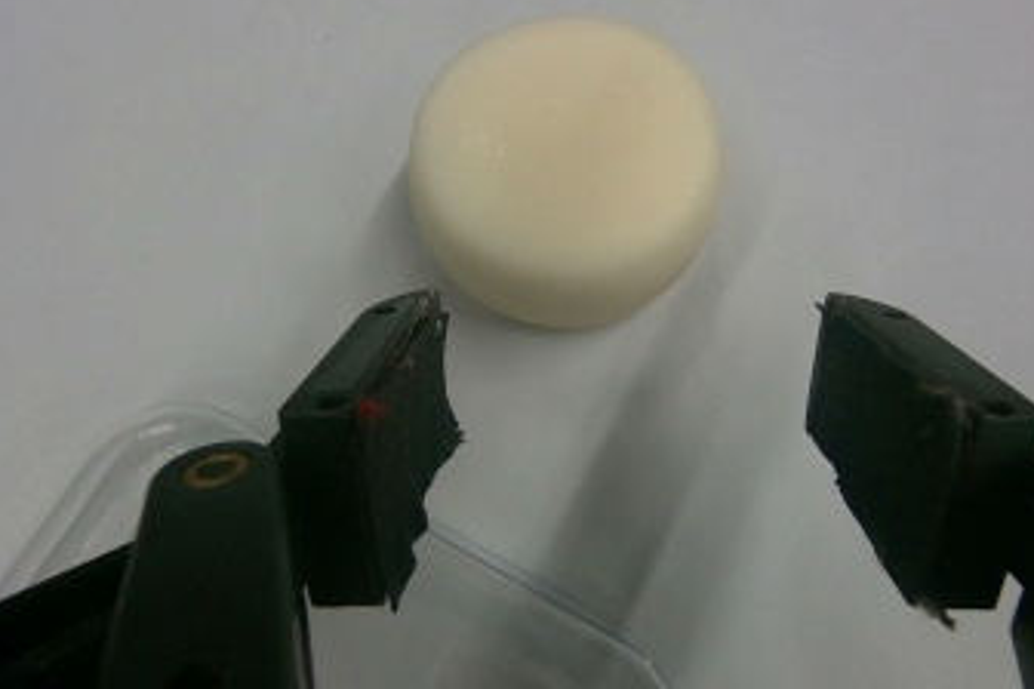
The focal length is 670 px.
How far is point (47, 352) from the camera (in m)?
0.161
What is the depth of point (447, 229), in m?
0.129
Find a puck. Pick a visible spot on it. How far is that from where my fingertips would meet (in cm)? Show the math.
Where the fingertips would meet: at (630, 358), depth ≈ 11.2 cm
Puck: at (564, 167), depth ≈ 13.1 cm
Ahead = object depth - fingertip depth = 13.1 - 11.2 = 1.9 cm
Right of the fingertips ≈ -1.1 cm
Down from the fingertips ≈ -3.6 cm
Distance = sqrt(ahead^2 + right^2 + down^2) = sqrt(1.9^2 + (-1.1)^2 + (-3.6)^2) = 4.2 cm
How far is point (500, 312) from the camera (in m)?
0.146
